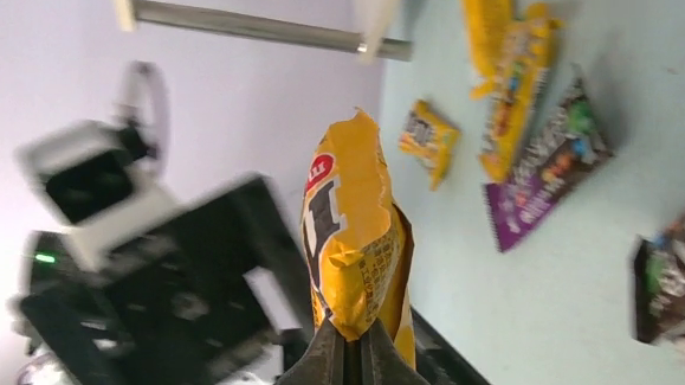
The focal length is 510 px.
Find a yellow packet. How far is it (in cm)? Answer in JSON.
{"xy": [430, 136], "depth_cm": 54.6}
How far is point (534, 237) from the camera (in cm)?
38.2
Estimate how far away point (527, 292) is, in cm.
38.9
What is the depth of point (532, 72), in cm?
35.4
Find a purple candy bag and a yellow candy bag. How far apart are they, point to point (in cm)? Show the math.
Purple candy bag: pixel (566, 152), depth ≈ 32.2 cm
Yellow candy bag: pixel (530, 38), depth ≈ 34.7 cm
Difference across the image ≈ 8.4 cm
Depth difference = 34.7 - 32.2 = 2.5 cm
Straight-line distance = √(difference across the image² + depth difference²) = √(8.4² + 2.5²) = 8.8 cm
